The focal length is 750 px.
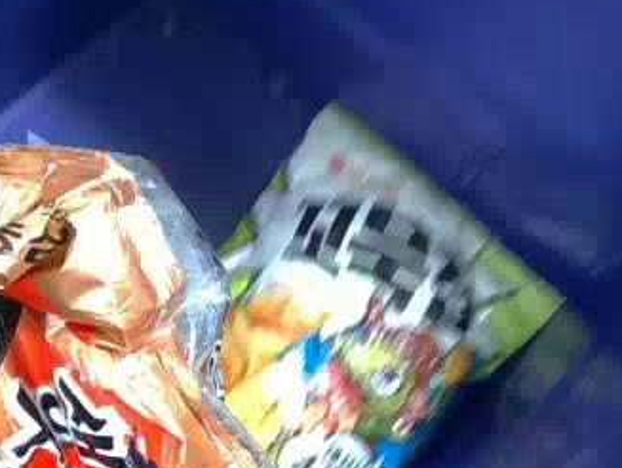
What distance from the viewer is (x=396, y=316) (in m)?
0.29

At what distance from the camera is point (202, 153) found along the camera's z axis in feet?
1.08

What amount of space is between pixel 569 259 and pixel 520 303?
0.03 m

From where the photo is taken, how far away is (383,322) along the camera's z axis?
11.52 inches

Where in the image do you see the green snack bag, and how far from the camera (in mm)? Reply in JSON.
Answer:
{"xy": [368, 330], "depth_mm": 291}

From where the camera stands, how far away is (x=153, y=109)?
1.086 ft

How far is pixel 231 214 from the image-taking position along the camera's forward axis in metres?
0.32

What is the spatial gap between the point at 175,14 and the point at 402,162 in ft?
0.41

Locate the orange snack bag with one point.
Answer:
(44,463)

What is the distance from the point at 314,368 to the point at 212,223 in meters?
0.08

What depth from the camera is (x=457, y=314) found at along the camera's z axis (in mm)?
298

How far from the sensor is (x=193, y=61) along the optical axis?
13.35 inches

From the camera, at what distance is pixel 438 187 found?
31.3 centimetres

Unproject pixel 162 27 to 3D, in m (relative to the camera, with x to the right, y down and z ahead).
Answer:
(-0.067, -0.093, 0.341)

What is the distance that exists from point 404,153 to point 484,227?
45 millimetres

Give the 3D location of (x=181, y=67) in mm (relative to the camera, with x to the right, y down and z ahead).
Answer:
(-58, -74, 338)
